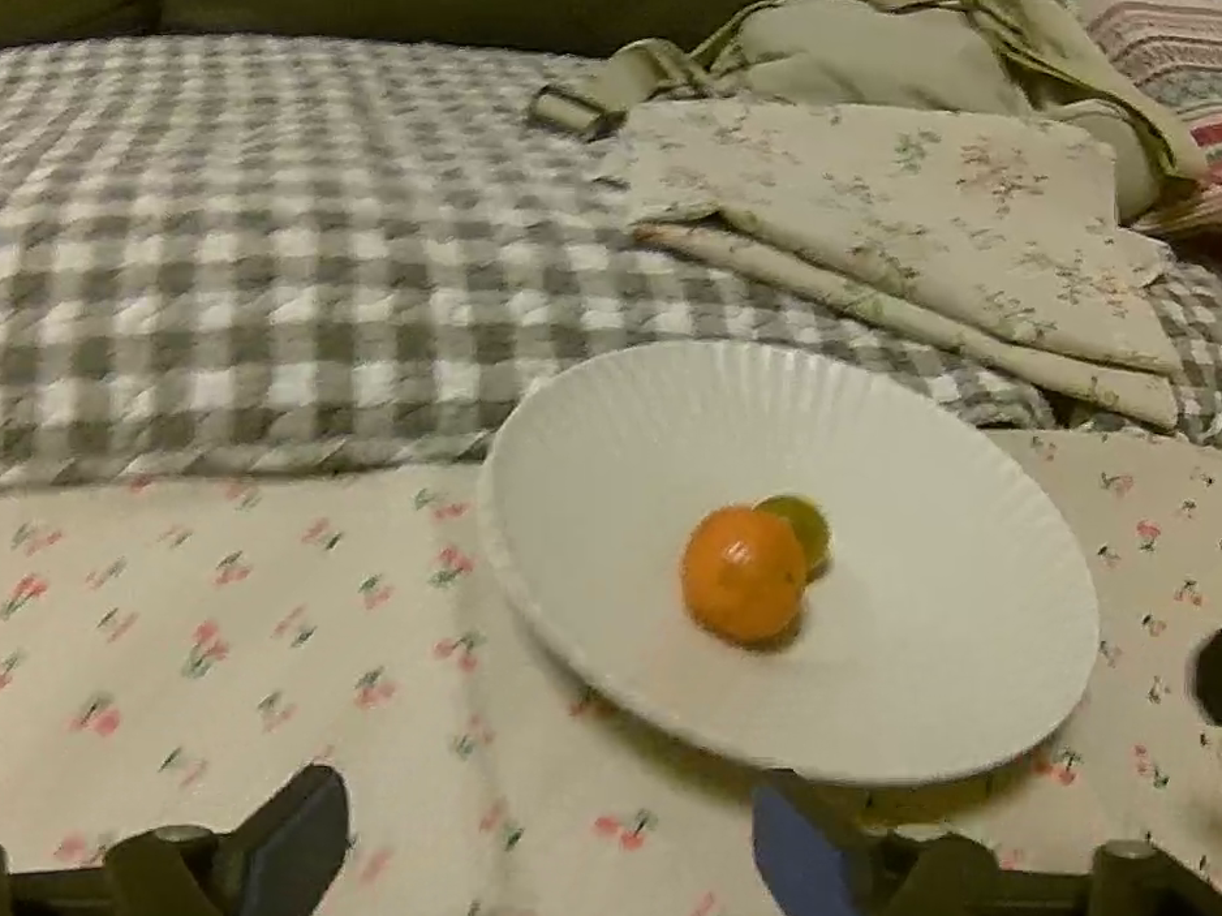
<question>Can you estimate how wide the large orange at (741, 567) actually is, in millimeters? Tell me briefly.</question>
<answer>The large orange at (741, 567) measures 40 mm across.</answer>
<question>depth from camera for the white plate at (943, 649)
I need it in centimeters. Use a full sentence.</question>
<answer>The white plate at (943, 649) lies at roughly 31.0 cm from the camera.</answer>
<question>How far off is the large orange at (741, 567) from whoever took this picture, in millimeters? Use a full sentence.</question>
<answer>Seen from the camera, the large orange at (741, 567) lies at a depth of 295 mm.</answer>
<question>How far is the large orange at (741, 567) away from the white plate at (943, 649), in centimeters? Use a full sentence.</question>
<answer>A string stretched from the large orange at (741, 567) to the white plate at (943, 649) would measure 8.1 cm.</answer>
